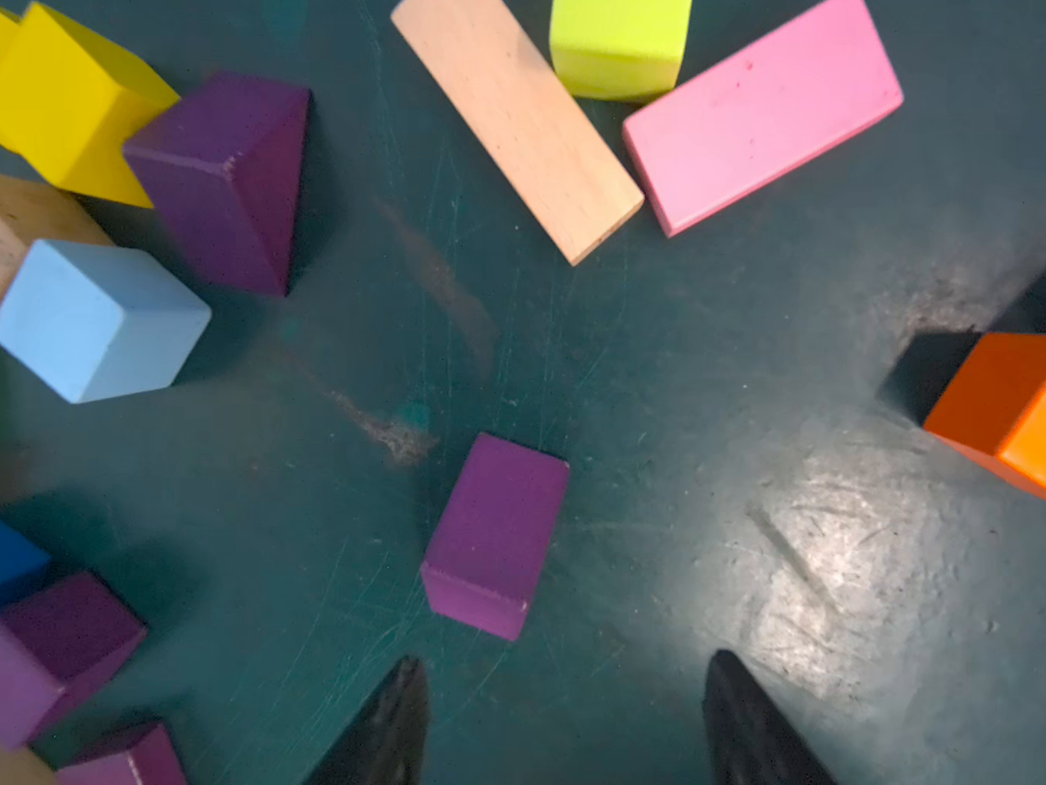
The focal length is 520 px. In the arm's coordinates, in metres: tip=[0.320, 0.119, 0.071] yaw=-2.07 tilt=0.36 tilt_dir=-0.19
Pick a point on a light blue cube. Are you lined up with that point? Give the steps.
Light blue cube: pixel (103, 321)
Spot straight below the gripper: (581, 549)
Gap right in the image ≈ -0.122 m
Gap up in the image ≈ 0.063 m
Image right, in the arm's axes = (cos(yaw), sin(yaw)) = (cos(-2.07), sin(-2.07)) = (-0.479, -0.878)
Image up, in the arm's axes = (-sin(yaw), cos(yaw)) = (0.878, -0.479)
Move = gap right × image right + gap up × image up = -0.122 × (-0.479, -0.878) + 0.063 × (0.878, -0.479) = (0.114, 0.077) m
New position = tip + move = (0.320, 0.119) + (0.114, 0.077) = (0.434, 0.196) m
Length of the move = √(0.114² + 0.077²) = 0.138 m
Lined up (within 0.02 m)? 0.138 ≥ 0.02, so no
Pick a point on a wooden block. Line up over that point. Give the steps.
Wooden block: pixel (455, 21)
Spot straight below the gripper: (581, 549)
Gap right in the image ≈ -0.032 m
Gap up in the image ≈ 0.134 m
Image right, in the arm's axes = (cos(yaw), sin(yaw)) = (cos(-2.07), sin(-2.07)) = (-0.479, -0.878)
Image up, in the arm's axes = (-sin(yaw), cos(yaw)) = (0.878, -0.479)
Move = gap right × image right + gap up × image up = -0.032 × (-0.479, -0.878) + 0.134 × (0.878, -0.479) = (0.133, -0.036) m
New position = tip + move = (0.320, 0.119) + (0.133, -0.036) = (0.453, 0.083) m
Length of the move = √(0.133² + (-0.036)²) = 0.138 m
Lined up before the move (within 0.02 m)? 0.138 ≥ 0.02, so no
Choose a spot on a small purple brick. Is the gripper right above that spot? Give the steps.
Small purple brick: pixel (57, 644)
Spot straight below the gripper: (581, 549)
Gap right in the image ≈ -0.155 m
Gap up in the image ≈ -0.027 m
Image right, in the arm's axes = (cos(yaw), sin(yaw)) = (cos(-2.07), sin(-2.07)) = (-0.479, -0.878)
Image up, in the arm's axes = (-sin(yaw), cos(yaw)) = (0.878, -0.479)
Move = gap right × image right + gap up × image up = -0.155 × (-0.479, -0.878) + (-0.027) × (0.878, -0.479) = (0.051, 0.149) m
New position = tip + move = (0.320, 0.119) + (0.051, 0.149) = (0.371, 0.268) m
Length of the move = √(0.051² + 0.149²) = 0.157 m
Lined up (within 0.02 m)? 0.157 ≥ 0.02, so no
